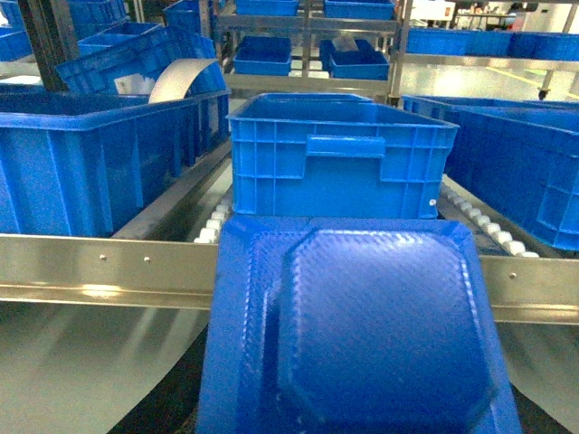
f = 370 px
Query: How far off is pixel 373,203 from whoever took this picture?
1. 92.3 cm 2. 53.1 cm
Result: 2.
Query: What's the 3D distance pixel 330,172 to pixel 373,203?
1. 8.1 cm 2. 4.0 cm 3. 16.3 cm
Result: 1.
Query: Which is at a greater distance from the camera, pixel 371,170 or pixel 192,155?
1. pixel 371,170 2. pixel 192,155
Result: 2.
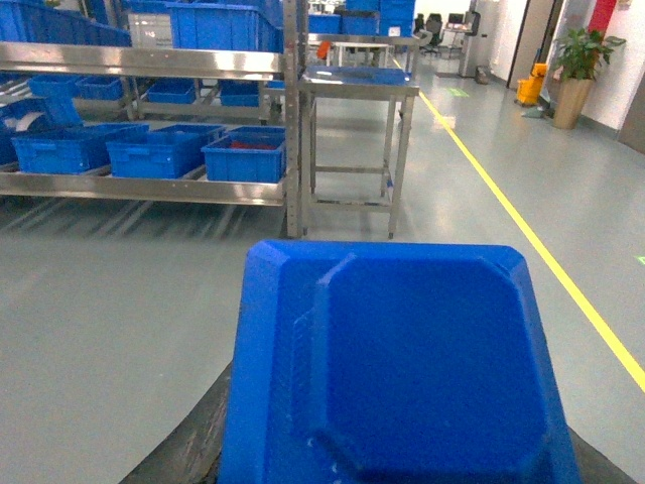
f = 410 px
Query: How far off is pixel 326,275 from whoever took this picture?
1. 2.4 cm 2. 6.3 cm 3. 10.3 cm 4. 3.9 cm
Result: 2.
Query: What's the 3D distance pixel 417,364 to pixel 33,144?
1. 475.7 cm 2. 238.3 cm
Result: 2.
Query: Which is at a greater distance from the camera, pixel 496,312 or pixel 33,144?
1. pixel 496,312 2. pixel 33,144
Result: 2.
